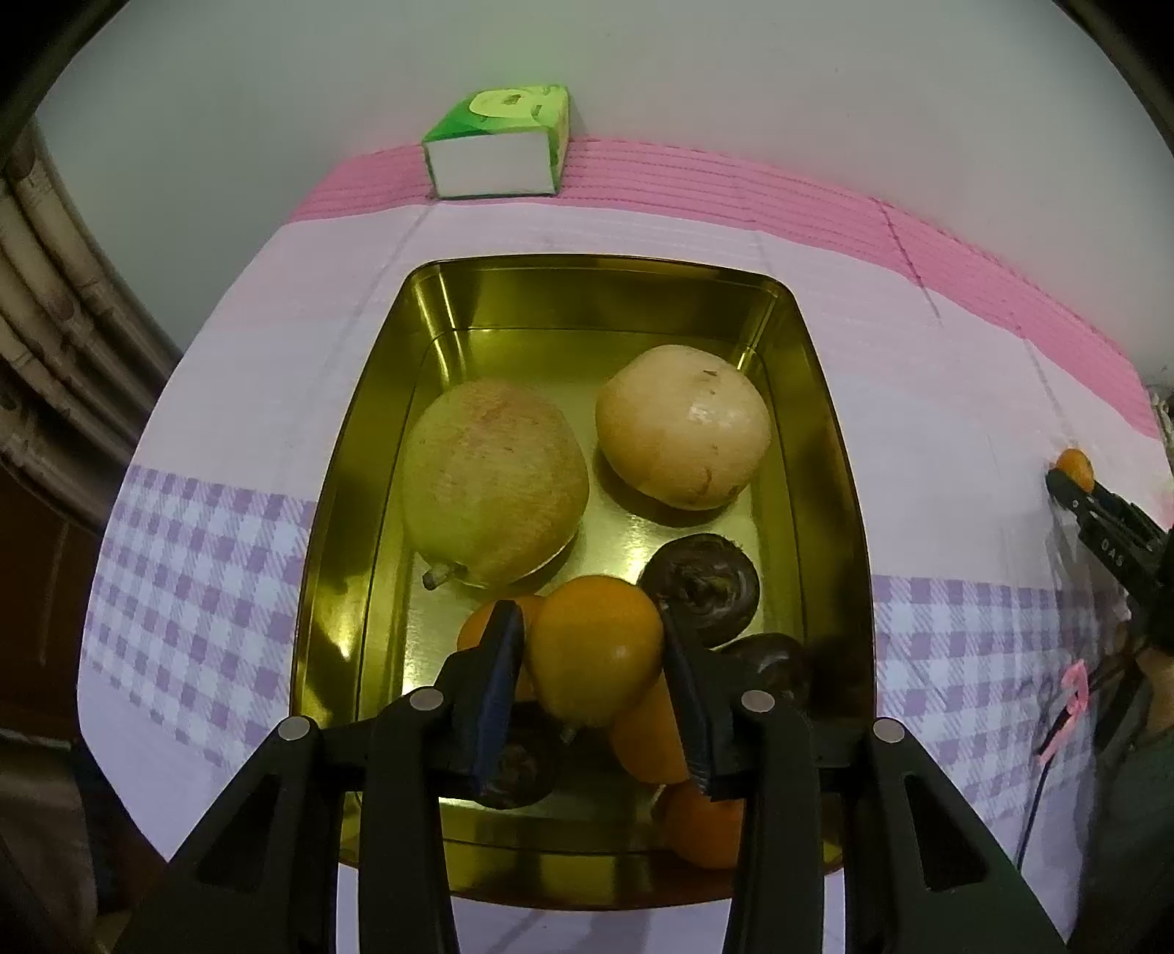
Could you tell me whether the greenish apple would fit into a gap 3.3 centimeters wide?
No
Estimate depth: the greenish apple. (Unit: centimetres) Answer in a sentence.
I'd say 11.8 centimeters.
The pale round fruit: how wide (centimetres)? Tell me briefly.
Something like 6.3 centimeters.
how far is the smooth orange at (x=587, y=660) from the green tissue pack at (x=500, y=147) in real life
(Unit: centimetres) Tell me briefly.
Looks like 31.8 centimeters.
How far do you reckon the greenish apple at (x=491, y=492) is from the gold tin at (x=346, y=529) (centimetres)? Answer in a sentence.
It comes to 6.3 centimeters.
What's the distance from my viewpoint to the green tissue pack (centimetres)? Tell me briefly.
Depth: 23.8 centimeters.
